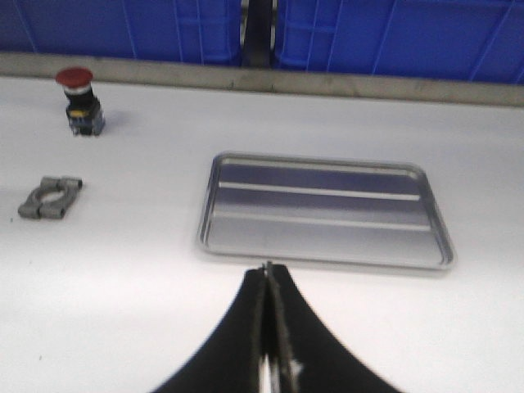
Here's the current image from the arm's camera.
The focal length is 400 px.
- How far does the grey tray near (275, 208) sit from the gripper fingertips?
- 0.292 metres.
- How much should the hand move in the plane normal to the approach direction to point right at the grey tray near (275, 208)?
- 0.011 metres to the right, 0.092 metres down.
